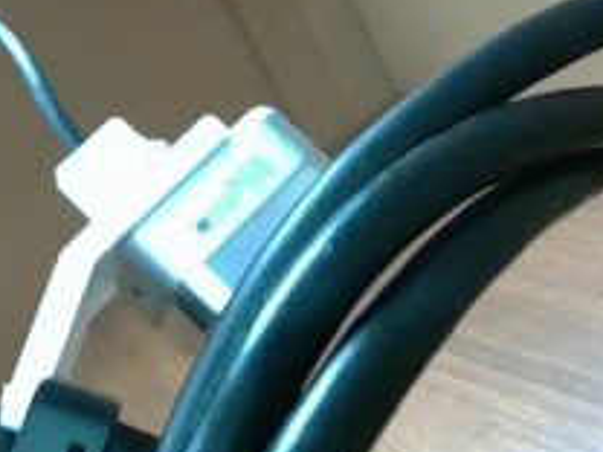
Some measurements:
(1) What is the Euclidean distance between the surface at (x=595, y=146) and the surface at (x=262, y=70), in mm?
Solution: Approximately 830 mm.
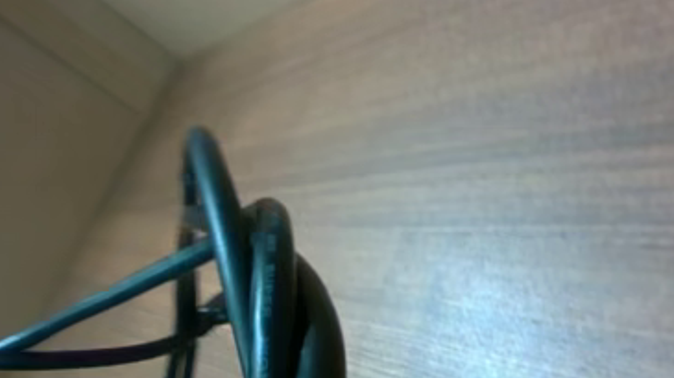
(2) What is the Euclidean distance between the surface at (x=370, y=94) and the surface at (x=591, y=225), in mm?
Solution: Approximately 237 mm.
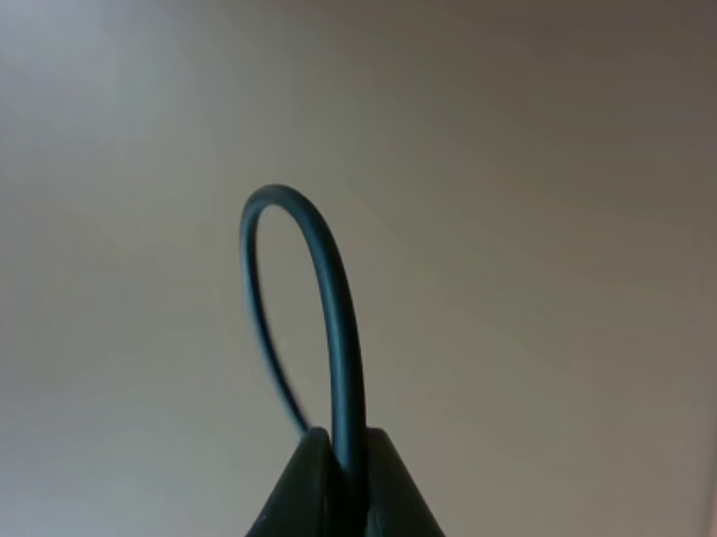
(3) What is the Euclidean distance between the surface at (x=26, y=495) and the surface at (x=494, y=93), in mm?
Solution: Approximately 566 mm.
